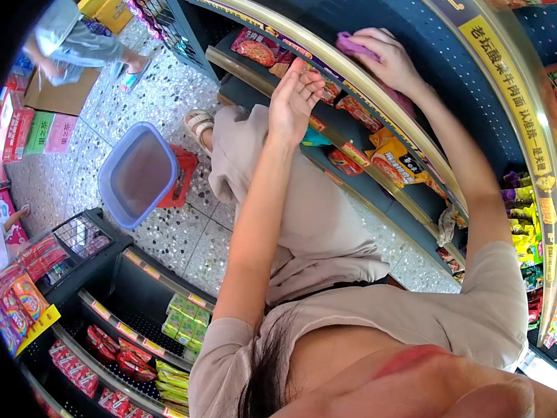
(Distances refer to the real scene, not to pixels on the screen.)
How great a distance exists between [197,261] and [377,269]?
908mm

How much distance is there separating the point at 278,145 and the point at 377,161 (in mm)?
350

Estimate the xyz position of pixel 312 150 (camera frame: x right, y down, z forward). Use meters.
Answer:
(0.127, -0.227, 0.809)

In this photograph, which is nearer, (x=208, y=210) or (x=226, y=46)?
(x=226, y=46)

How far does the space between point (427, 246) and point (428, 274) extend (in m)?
0.425

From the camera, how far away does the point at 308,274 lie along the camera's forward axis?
1.366 feet

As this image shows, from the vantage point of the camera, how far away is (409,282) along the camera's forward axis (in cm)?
119.8

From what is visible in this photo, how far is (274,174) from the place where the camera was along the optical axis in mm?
339

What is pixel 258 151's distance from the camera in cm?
35.9

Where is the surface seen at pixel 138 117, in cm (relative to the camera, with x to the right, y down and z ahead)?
(-77.9, -48.2, 92.5)

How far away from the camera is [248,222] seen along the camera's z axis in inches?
13.42

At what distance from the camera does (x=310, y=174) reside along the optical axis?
389 millimetres

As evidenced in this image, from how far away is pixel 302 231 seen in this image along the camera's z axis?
40.3 cm

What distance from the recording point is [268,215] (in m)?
0.349

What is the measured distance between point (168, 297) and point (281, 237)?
85.9cm

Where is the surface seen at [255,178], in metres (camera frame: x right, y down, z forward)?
(-0.036, -0.048, 0.341)

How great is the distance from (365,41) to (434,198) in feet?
1.863

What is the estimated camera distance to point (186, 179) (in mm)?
924

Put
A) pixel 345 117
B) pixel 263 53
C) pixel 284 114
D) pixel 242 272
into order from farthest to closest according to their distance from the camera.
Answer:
pixel 345 117, pixel 263 53, pixel 242 272, pixel 284 114

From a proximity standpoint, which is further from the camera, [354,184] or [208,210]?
[208,210]

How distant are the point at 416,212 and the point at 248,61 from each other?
697 mm

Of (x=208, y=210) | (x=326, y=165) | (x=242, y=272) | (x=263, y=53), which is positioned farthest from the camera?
(x=208, y=210)

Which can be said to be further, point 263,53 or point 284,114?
point 263,53
